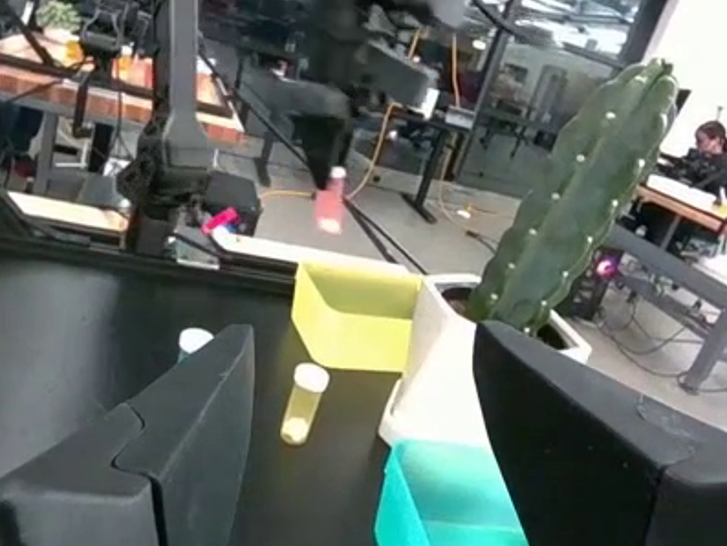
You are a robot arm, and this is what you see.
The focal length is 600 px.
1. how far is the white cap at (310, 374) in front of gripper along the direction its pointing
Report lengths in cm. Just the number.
30.3
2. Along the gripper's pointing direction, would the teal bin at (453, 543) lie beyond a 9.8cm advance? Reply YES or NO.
YES
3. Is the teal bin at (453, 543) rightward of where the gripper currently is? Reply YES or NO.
YES
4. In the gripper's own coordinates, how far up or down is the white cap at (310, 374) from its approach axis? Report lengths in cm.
down by 19.5
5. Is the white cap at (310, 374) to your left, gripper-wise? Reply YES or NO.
YES
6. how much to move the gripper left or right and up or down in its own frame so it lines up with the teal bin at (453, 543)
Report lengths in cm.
right by 8.3 and down by 28.4
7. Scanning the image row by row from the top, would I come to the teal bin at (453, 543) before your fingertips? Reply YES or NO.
NO
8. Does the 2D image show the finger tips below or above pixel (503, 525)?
above
